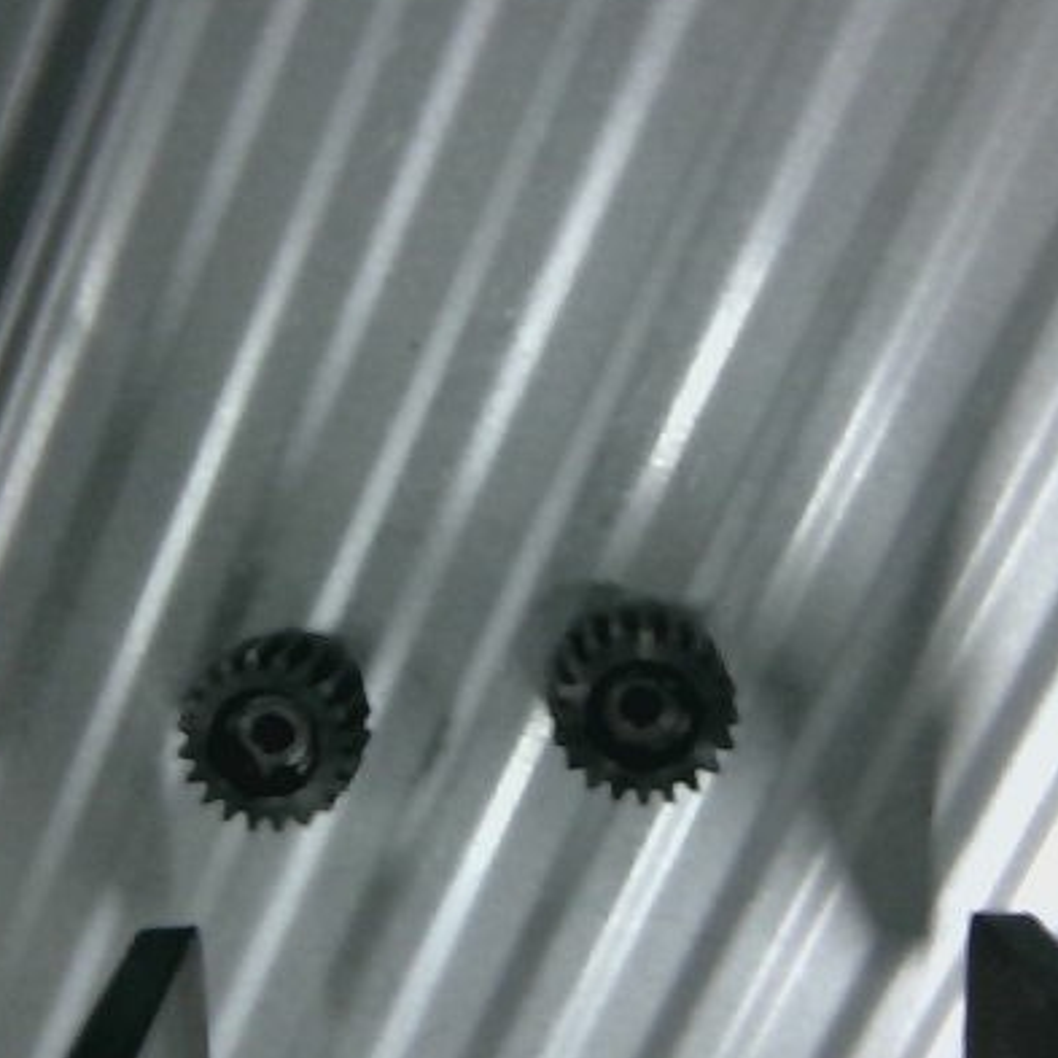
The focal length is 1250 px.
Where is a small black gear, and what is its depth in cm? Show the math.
Position in the image: (273, 725)
Opposite edges: (274, 633), (274, 827)
Apparent size = 827 - 633 = 194 px
Real size: about 2.3 cm
Distance from the camera = focal length * real size / apparent size = 1250 * 2.3 / 194 = 14.8 cm
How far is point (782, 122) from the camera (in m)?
0.144
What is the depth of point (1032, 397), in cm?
14.7
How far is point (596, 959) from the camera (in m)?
0.160
